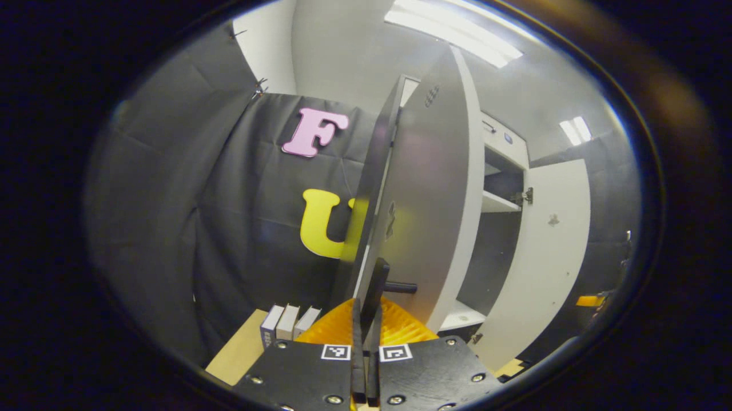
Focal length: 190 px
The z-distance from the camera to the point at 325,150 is 25 in.
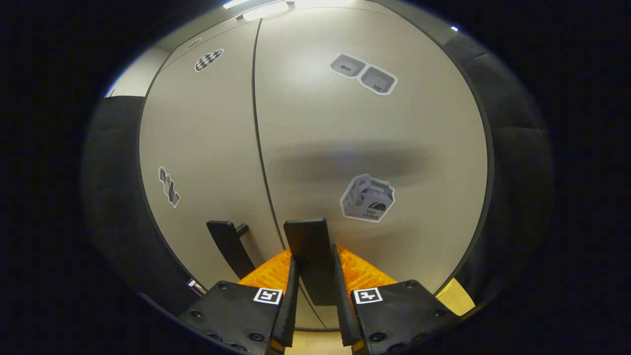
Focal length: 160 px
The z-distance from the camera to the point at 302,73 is 4 in.
